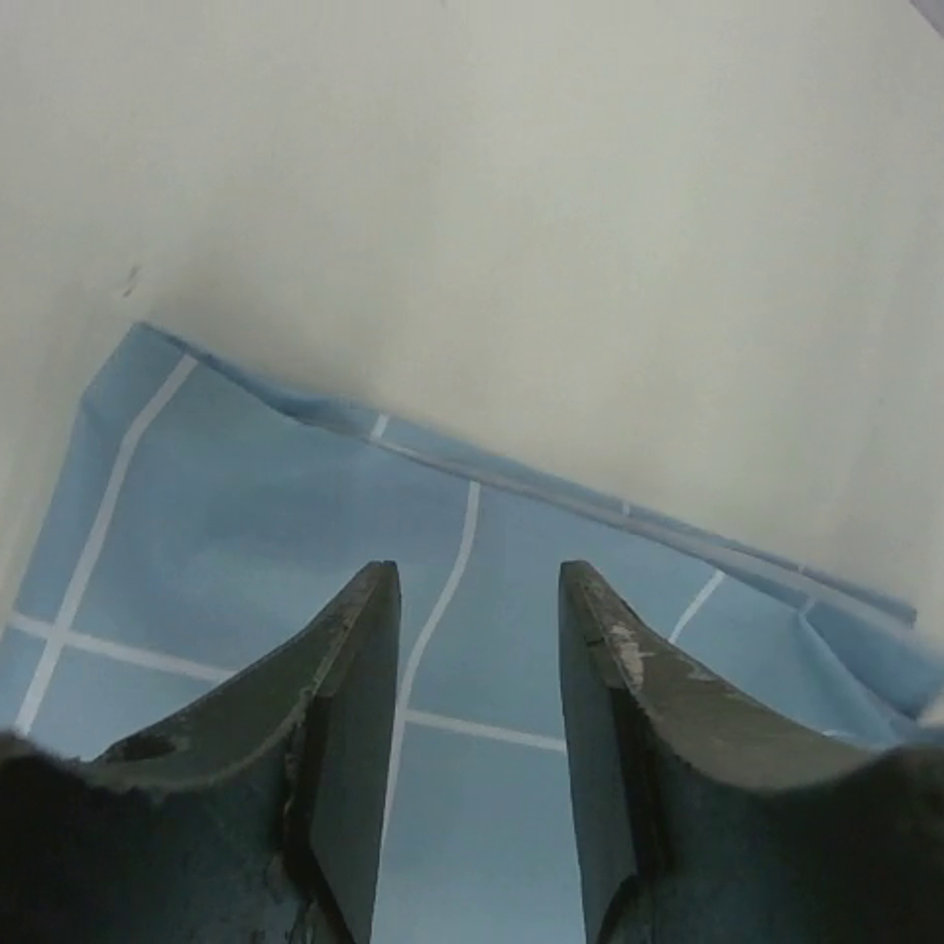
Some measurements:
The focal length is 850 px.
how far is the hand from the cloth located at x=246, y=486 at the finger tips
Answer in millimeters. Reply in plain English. The gap between the jaw tips and the cloth located at x=246, y=486 is about 73 mm.
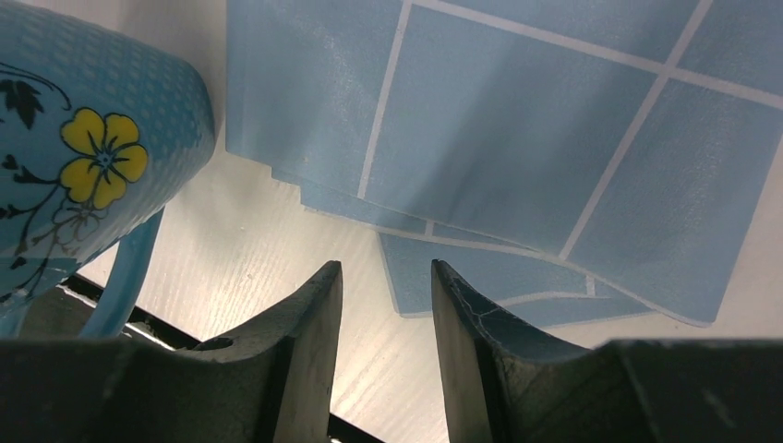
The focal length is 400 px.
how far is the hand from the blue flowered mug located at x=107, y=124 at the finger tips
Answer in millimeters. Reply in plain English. The gap between the jaw tips and the blue flowered mug located at x=107, y=124 is about 95 mm.
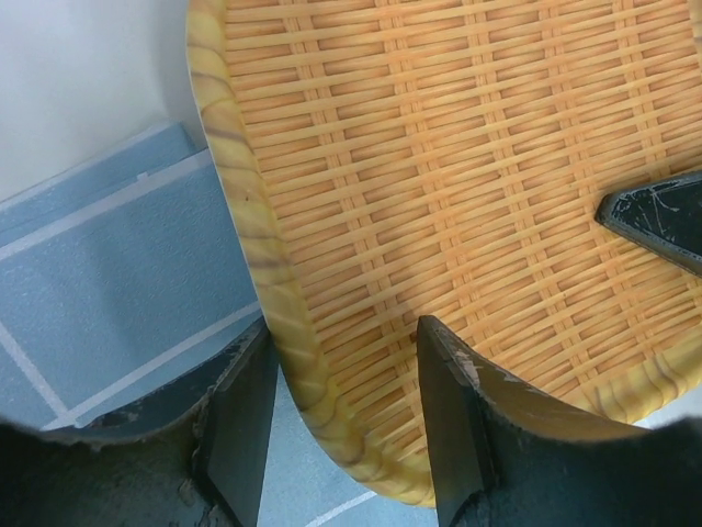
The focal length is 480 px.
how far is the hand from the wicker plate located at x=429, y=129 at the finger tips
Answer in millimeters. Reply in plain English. The gap between the jaw tips and the wicker plate located at x=429, y=129 is about 68 mm.
